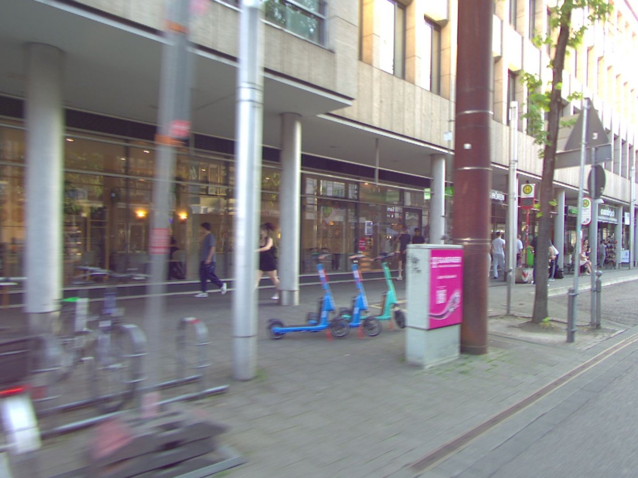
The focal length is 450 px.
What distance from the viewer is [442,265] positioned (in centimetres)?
546

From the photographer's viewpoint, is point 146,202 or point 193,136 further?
point 146,202

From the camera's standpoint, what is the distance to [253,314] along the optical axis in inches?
314

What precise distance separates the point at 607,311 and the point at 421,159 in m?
6.82

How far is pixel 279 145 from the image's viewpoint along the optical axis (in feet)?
29.7

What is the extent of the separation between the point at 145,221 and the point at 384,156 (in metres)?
8.20

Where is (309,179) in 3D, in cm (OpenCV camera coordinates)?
(-34, -214, 1682)

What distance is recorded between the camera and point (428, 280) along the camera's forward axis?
5.37 m

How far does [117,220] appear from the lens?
579 inches

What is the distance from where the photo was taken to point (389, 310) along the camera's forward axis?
24.1 feet

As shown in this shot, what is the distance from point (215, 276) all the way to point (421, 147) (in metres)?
6.57

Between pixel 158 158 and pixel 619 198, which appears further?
pixel 619 198

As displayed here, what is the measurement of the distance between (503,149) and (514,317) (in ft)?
25.7

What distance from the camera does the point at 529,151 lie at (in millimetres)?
16442

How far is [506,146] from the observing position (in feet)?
49.6

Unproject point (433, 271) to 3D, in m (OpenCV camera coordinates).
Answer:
(1.37, 0.38, 5.36)

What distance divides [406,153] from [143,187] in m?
8.74

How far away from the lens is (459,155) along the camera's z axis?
615 centimetres

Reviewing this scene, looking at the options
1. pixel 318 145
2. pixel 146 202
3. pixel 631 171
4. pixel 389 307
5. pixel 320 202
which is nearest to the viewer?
pixel 389 307

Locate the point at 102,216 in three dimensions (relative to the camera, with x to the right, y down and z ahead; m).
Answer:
(-6.39, -0.66, 13.48)

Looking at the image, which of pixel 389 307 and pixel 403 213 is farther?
pixel 403 213

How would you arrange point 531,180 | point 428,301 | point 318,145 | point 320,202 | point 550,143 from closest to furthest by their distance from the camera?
point 428,301
point 550,143
point 318,145
point 320,202
point 531,180

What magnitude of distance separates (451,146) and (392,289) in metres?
2.35
